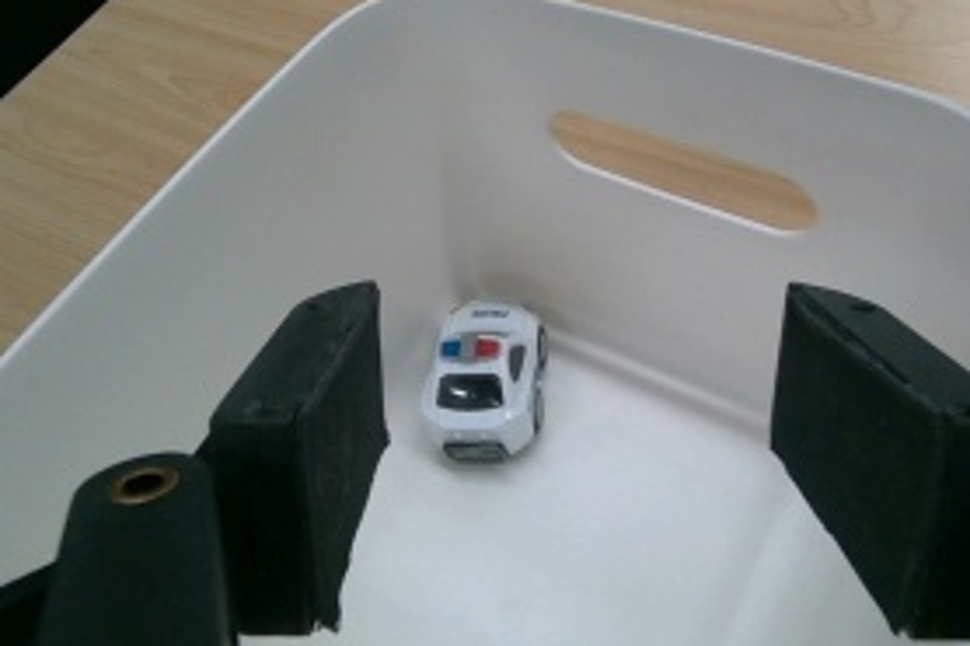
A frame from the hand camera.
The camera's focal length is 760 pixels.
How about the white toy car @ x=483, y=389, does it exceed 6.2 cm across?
No
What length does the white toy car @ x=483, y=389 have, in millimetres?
60
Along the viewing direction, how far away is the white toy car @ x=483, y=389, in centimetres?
26.1
